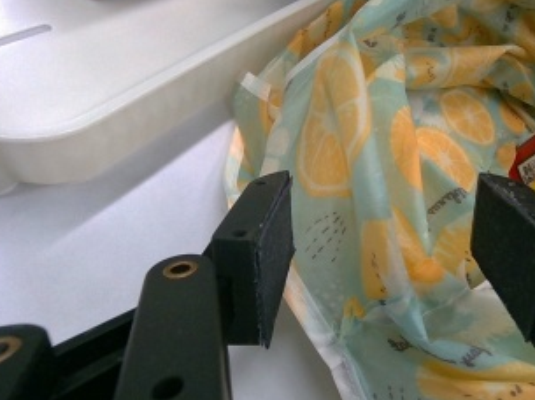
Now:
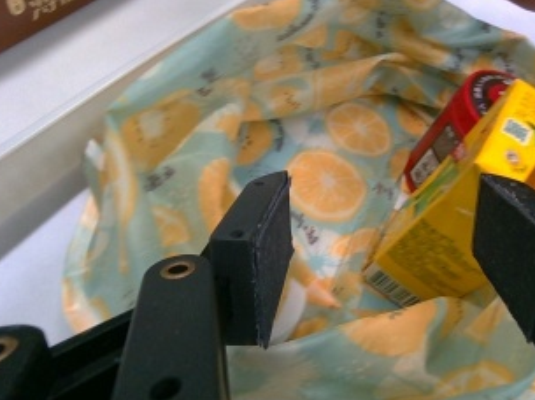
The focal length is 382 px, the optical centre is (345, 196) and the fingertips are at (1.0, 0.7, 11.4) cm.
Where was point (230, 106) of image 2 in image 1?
[399, 60]
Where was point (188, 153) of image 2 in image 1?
[375, 95]
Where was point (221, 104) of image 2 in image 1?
[392, 56]
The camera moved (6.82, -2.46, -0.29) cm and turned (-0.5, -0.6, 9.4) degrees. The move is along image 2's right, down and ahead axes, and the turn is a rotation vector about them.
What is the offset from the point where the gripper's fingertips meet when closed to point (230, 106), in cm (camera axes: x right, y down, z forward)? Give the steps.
In image 1: (399, 60)
Lens distortion: small
With the camera's turn undone = (399, 60) rotated by (0.5, 0.6, -9.4) degrees = (380, 49)
Shift in x = 380 - 230 = 150 px
Pixels from centre = 380 - 345 = 35 px
Depth = (focal length * move right - pixels from centre * move ahead) / shift = (382 * 6.82 - 35 * (-0.29)) / 150 = (2605.24 - (-10.15)) / 150 = 2615.39 / 150 = 17.4 cm
Right of the camera = (x - centre x) * depth / focal length = (230 - 345) * 17.4 / 382 = -5.2 cm
Down from the camera = (y - centre y) * depth / focal length = (106 - 196) * 17.4 / 382 = -4.1 cm
From the fingertips = (right, down, depth) - fingertips = (-5.2, -4.1, 17.4) - (1.0, 0.7, 11.4) = (-6.2, -4.8, 6.0) cm
Is that point where the fingertips would close? no
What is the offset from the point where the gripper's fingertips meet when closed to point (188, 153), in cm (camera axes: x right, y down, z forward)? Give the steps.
In image 1: (375, 95)
Lens distortion: small
With the camera's turn undone = (375, 95) rotated by (0.5, 0.6, -9.4) degrees = (362, 87)
Shift in x = 362 - 188 = 174 px
Pixels from centre = 362 - 345 = 17 px
Depth = (focal length * move right - pixels from centre * move ahead) / shift = (382 * 6.82 - 17 * (-0.29)) / 174 = (2605.24 - (-4.93)) / 174 = 2610.17 / 174 = 15.0 cm
Right of the camera = (x - centre x) * depth / focal length = (188 - 345) * 15.0 / 382 = -6.2 cm
Down from the camera = (y - centre y) * depth / focal length = (153 - 196) * 15.0 / 382 = -1.7 cm
From the fingertips = (right, down, depth) - fingertips = (-6.2, -1.7, 15.0) - (1.0, 0.7, 11.4) = (-7.2, -2.4, 3.6) cm
Is that point where the fingertips would close? no
